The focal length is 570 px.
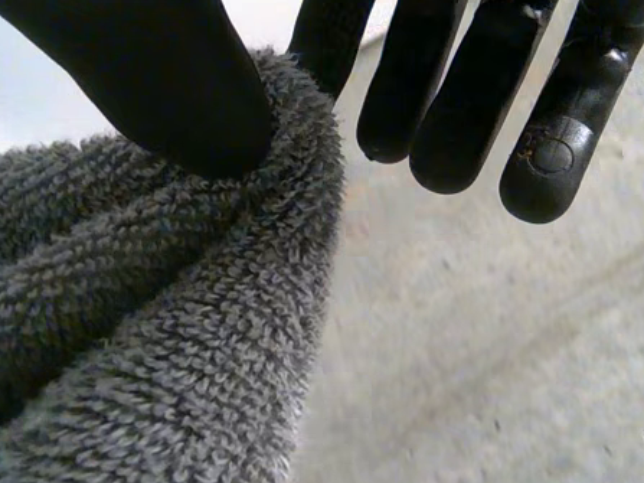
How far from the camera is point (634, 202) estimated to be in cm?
75.0

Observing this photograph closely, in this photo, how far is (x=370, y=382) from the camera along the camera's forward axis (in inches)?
29.58

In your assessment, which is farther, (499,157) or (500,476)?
(499,157)

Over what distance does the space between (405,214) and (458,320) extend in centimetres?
18.1

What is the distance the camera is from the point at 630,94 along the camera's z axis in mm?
819

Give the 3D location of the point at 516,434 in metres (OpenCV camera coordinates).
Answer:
(0.233, 0.231, 0.676)

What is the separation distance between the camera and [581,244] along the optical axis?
74.7 centimetres

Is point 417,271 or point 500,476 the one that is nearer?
point 500,476

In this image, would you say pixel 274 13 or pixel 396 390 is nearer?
pixel 396 390

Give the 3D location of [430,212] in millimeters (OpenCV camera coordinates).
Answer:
(160, -43, 830)

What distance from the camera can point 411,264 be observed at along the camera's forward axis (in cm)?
80.5

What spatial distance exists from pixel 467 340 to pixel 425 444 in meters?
0.14

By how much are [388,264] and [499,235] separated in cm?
16.2

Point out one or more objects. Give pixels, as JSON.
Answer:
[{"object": "grey towel", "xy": [97, 342]}]

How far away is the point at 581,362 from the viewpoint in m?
0.69

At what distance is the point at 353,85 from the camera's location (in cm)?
97.7

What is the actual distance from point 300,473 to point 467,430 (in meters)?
0.21

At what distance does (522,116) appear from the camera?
857mm
